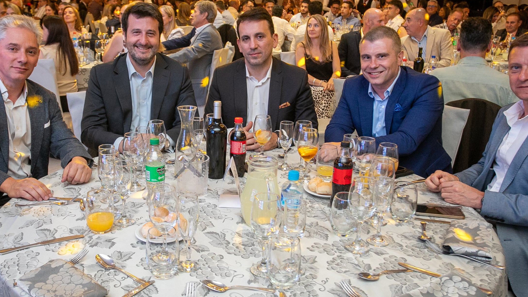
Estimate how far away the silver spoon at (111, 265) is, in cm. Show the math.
Edges: (95, 256), (146, 281)
Actual span across the view ≈ 16.8 cm
Span in pixels = √((146 - 95)² + (281 - 256)²) = 57 px
Focal length ≈ 440 px
Depth = focal length · actual span / span in pixels = 440 · 16.8 / 57 = 129.7 cm
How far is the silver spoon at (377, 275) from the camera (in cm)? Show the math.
Edges: (358, 276), (413, 271)
Actual span across the view ≈ 15.4 cm
Span in pixels = √((413 - 358)² + (276 - 271)²) = 55 px
Depth = focal length · actual span / span in pixels = 440 · 15.4 / 55 = 123.2 cm
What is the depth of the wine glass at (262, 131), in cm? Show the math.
Edges: (262, 114), (262, 152)
Actual span across the view ≈ 18.9 cm
Span in pixels = 152 - 114 = 38 px
Depth = focal length · actual span / span in pixels = 440 · 18.9 / 38 = 218.8 cm
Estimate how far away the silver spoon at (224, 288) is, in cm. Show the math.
Edges: (201, 282), (274, 292)
Actual span across the view ≈ 20.2 cm
Span in pixels = √((274 - 201)² + (292 - 282)²) = 74 px
Depth = focal length · actual span / span in pixels = 440 · 20.2 / 74 = 120.1 cm
